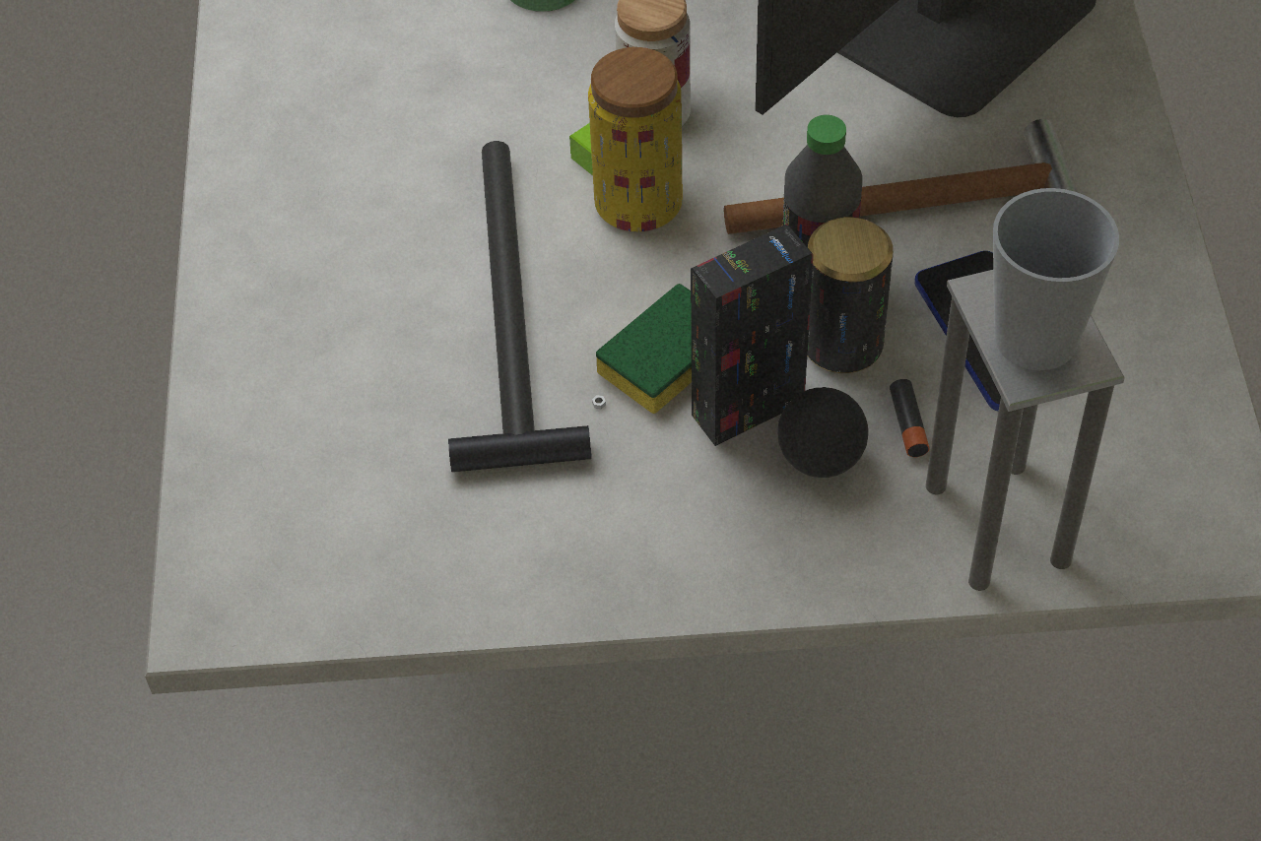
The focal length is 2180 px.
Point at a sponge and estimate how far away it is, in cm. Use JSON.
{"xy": [652, 352], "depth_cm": 174.8}
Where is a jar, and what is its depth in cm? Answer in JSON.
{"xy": [635, 139], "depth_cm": 176.6}
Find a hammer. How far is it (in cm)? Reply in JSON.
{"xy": [511, 346], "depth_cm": 175.8}
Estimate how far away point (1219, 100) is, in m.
3.18
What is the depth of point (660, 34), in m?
1.83
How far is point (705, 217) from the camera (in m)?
1.87
